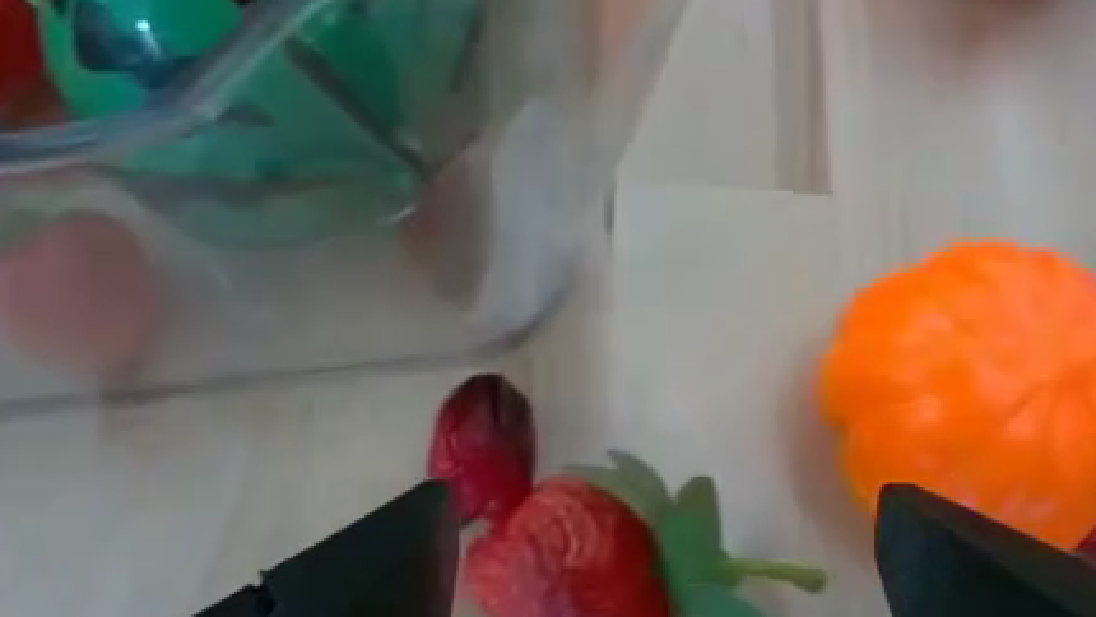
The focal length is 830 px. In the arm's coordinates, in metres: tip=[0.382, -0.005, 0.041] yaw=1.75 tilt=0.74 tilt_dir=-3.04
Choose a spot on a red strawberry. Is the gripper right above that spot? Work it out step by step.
Red strawberry: pixel (483, 442)
Going straight down, the gripper lands at: (659, 535)
Gap right in the image ≈ -0.027 m
Gap up in the image ≈ 0.016 m
Image right, in the arm's axes = (cos(yaw), sin(yaw)) = (cos(1.75), sin(1.75)) = (-0.178, 0.984)
Image up, in the arm's axes = (-sin(yaw), cos(yaw)) = (-0.984, -0.178)
Move = gap right × image right + gap up × image up = -0.027 × (-0.178, 0.984) + 0.016 × (-0.984, -0.178) = (-0.011, -0.029) m
New position = tip + move = (0.382, -0.005) + (-0.011, -0.029) = (0.371, -0.034) m
Length of the move = √((-0.011)² + (-0.029)²) = 0.031 m
Lined up (within 0.02 m)? 0.031 ≥ 0.02, so no
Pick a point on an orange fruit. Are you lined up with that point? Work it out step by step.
Orange fruit: pixel (987, 381)
Going straight down, the gripper lands at: (659, 535)
Gap right in the image ≈ 0.047 m
Gap up in the image ≈ 0.020 m
Image right, in the arm's axes = (cos(yaw), sin(yaw)) = (cos(1.75), sin(1.75)) = (-0.178, 0.984)
Image up, in the arm's axes = (-sin(yaw), cos(yaw)) = (-0.984, -0.178)
Move = gap right × image right + gap up × image up = 0.047 × (-0.178, 0.984) + 0.020 × (-0.984, -0.178) = (-0.028, 0.043) m
New position = tip + move = (0.382, -0.005) + (-0.028, 0.043) = (0.354, 0.038) m
Length of the move = √((-0.028)² + 0.043²) = 0.051 m
Lined up (within 0.02 m)? 0.051 ≥ 0.02, so no
